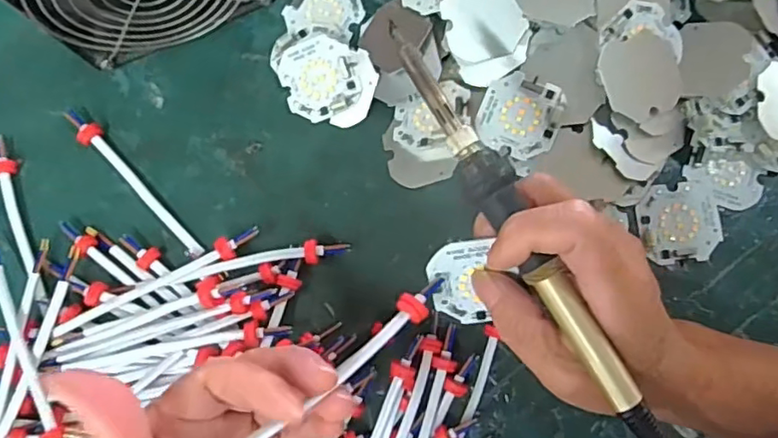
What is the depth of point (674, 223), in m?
0.343
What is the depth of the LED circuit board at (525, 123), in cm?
34.5
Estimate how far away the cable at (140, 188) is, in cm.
34.8
